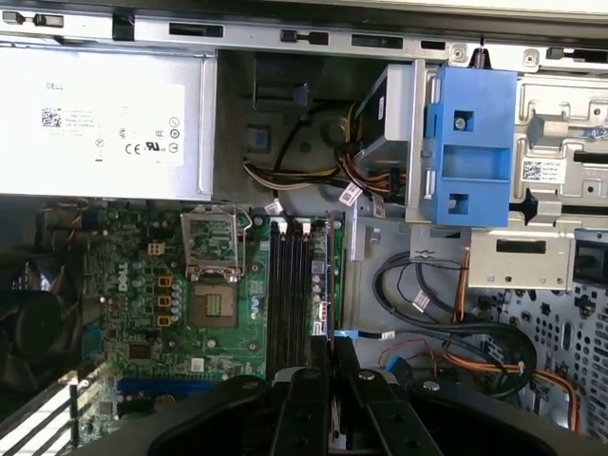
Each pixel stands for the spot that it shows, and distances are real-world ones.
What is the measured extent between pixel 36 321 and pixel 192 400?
21.0 centimetres

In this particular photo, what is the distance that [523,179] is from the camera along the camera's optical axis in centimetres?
20.5

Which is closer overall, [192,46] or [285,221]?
[192,46]

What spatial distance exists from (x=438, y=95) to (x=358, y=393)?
16.0cm

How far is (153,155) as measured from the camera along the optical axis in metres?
0.20

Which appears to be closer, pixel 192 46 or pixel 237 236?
pixel 192 46

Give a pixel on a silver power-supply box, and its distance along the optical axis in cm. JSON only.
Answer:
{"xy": [96, 113], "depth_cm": 19.7}

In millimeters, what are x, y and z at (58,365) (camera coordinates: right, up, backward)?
(-178, -96, -268)

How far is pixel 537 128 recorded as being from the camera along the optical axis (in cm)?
20.2

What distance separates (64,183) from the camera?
19.9cm

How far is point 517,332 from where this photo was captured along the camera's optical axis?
302mm

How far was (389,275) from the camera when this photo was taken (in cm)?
36.6

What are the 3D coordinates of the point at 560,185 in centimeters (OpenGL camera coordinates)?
(14.2, 2.6, -20.6)

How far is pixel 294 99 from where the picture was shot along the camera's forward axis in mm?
205

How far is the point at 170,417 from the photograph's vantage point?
0.09m

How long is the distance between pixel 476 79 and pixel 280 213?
0.650ft

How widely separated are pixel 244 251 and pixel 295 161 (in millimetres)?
96
